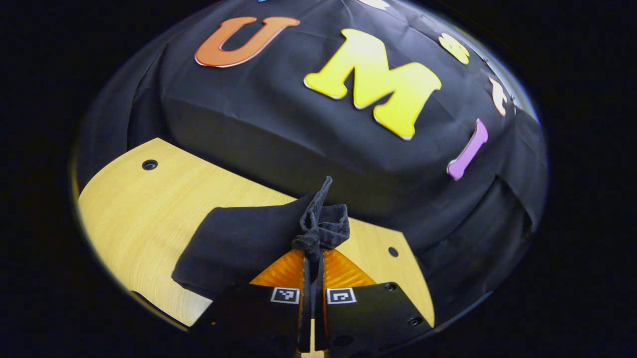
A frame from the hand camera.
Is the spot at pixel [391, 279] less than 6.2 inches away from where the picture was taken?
Nope.
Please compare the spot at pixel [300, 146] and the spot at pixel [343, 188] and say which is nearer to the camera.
The spot at pixel [300, 146].
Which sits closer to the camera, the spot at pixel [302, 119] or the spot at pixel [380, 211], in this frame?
The spot at pixel [302, 119].
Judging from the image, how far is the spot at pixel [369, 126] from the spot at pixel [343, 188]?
9.2 inches.
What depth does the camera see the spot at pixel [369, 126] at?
15.5 inches.
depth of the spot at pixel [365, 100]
14.2 inches.
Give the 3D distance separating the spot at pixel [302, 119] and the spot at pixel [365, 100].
7.1 inches.
